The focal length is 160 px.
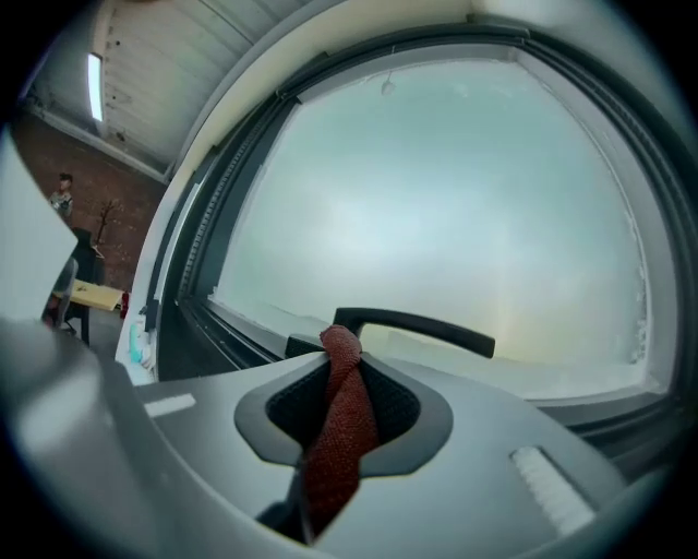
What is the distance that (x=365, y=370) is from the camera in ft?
0.291

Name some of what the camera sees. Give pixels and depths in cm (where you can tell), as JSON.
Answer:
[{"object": "window handle", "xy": [420, 326]}, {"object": "cloth", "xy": [339, 427], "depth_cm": 7.1}]

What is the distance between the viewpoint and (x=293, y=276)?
0.748ft

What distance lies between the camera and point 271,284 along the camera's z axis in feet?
0.815

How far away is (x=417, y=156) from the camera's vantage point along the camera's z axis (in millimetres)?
186

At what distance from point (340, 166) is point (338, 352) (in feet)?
0.895

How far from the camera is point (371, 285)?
0.567ft

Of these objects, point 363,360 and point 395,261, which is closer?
point 363,360

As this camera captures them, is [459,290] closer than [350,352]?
No

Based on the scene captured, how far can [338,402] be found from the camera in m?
0.081

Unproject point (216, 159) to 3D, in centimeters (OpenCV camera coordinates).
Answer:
(-38.0, -32.8, 34.0)

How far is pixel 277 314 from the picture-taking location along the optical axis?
0.736ft

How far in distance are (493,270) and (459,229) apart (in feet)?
0.168

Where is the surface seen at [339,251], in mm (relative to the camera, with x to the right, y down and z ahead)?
(-11, -28, 203)

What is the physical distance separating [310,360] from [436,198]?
0.196m

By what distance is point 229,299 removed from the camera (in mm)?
307

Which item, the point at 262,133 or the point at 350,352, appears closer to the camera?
the point at 350,352

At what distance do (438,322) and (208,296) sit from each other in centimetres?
46.0
